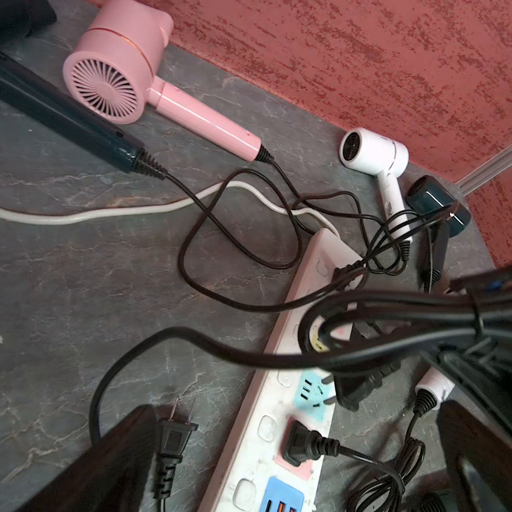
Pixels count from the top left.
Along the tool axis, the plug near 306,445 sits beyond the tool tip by 6.9 cm.
